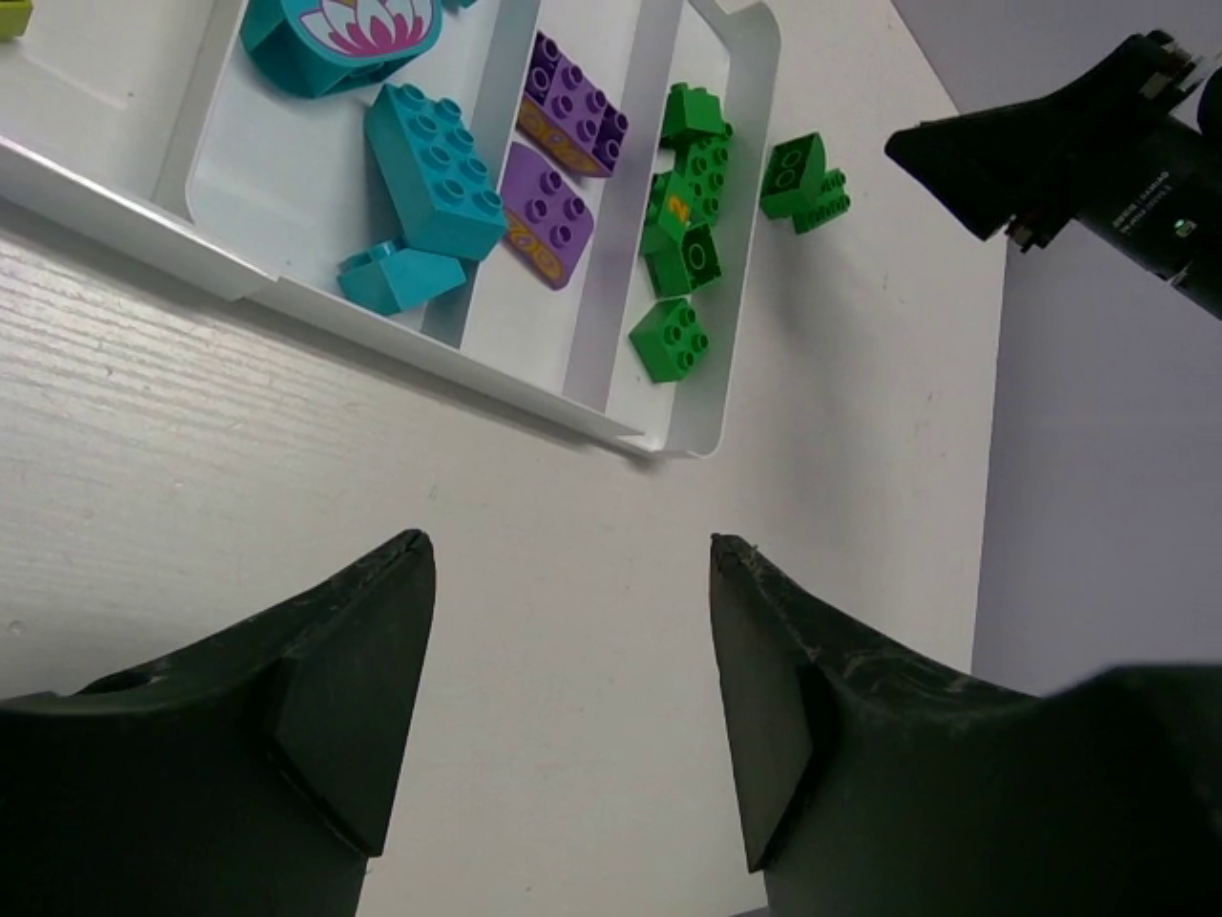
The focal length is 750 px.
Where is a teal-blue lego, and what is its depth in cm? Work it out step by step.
Location: (443, 195)
Endpoints: (404, 87), (467, 258)
Apparent span = √((467 - 404)² + (258 - 87)²) = 182 px
Physical span ≈ 6.5 cm
Depth = focal length · physical span / apparent span = 750 · 6.5 / 182 = 26.8 cm
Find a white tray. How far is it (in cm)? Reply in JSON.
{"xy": [146, 138], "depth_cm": 23.2}
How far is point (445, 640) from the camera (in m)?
0.315
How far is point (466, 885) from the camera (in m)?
0.322
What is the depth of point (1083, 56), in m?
0.640
